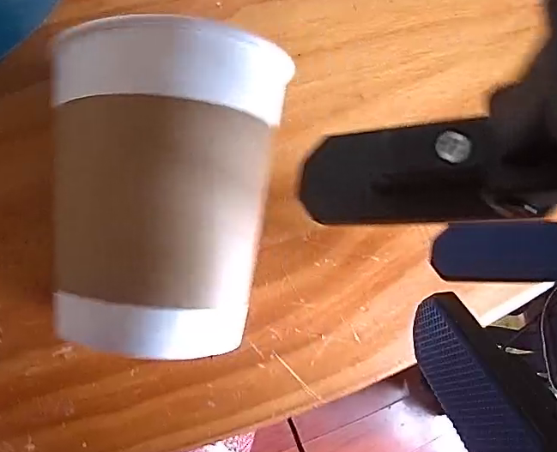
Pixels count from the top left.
Question: Camera distance of the spot at (208, 15)? Tell me briefly.
Answer: Roughly 7.6 in.

Question: In terms of depth, which comes first from the camera: the spot at (534, 274) or the spot at (49, 63)? Tell me briefly.
Answer: It's the spot at (534, 274).

Question: The spot at (494, 48) vs the spot at (146, 435), which is nearer the lens? Tell me briefly.
Answer: It looks like the spot at (146, 435) is nearer.

Question: Please identify which of the spot at (205, 214) and the spot at (362, 91) is nearest the camera. Tell me briefly.
Answer: It's the spot at (205, 214).

Question: How far is the spot at (146, 435) located from the spot at (494, 48)? Tell me briefly.
Answer: approx 8.9 in

